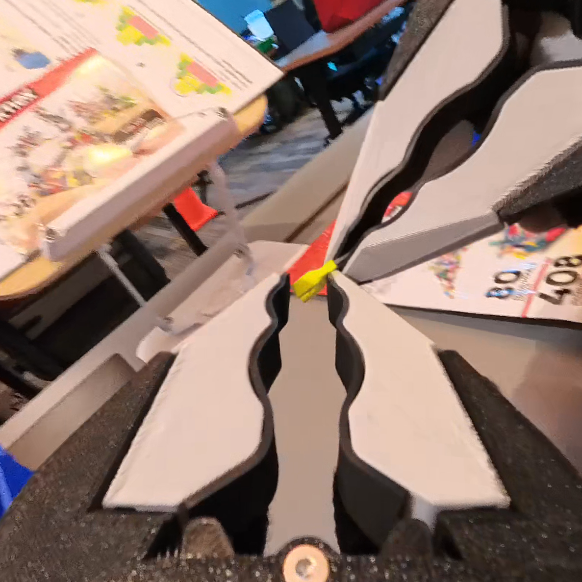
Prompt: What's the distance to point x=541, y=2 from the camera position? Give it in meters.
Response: 0.12 m

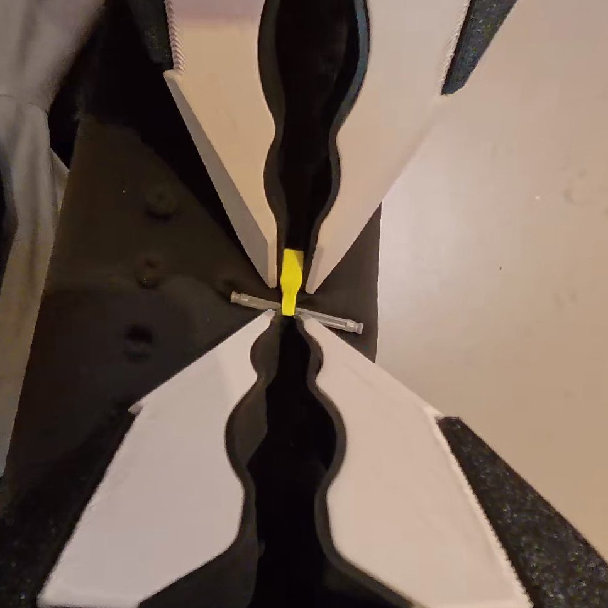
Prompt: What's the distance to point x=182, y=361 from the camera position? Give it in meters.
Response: 0.14 m

